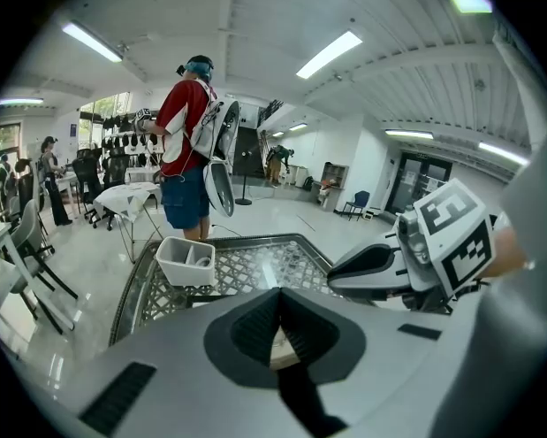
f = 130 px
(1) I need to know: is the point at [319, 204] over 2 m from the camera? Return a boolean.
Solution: True
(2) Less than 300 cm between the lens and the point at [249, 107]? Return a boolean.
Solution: False
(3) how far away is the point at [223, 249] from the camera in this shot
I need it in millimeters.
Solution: Approx. 422 mm.
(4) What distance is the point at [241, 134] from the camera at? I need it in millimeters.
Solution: Approx. 5875 mm.
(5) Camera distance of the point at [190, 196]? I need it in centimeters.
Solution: Approx. 77.5 cm.
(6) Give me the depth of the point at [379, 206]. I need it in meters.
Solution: Approx. 3.883 m.
